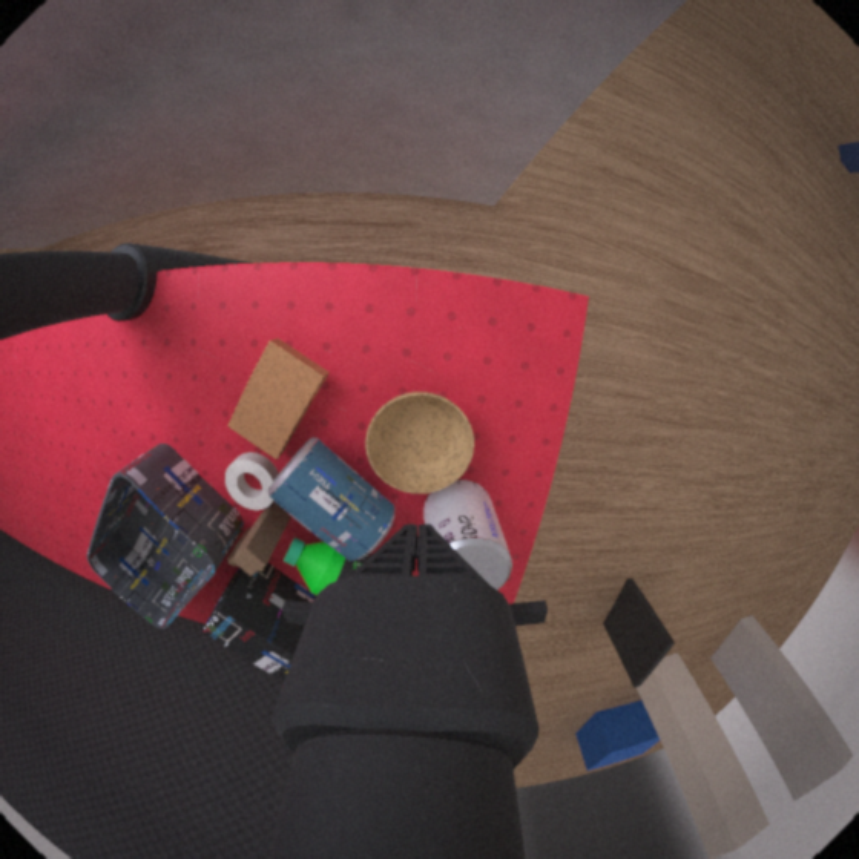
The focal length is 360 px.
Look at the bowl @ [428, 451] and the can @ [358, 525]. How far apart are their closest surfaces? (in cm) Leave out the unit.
1.5
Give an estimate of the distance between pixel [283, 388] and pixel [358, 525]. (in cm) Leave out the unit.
14.4
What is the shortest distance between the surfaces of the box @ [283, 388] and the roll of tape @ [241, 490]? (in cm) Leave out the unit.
2.0
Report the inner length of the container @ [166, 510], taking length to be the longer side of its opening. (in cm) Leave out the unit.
23.1
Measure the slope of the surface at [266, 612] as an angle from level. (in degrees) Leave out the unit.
90
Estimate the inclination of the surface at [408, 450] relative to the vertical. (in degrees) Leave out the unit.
90
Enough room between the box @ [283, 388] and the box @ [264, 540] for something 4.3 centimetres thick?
yes
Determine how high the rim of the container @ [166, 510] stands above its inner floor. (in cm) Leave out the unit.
8.1
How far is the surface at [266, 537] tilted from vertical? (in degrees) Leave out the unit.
0
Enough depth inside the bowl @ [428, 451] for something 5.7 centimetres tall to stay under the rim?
no
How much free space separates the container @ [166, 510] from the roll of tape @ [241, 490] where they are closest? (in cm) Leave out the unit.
2.7
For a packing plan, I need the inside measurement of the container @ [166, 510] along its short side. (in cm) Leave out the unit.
14.7
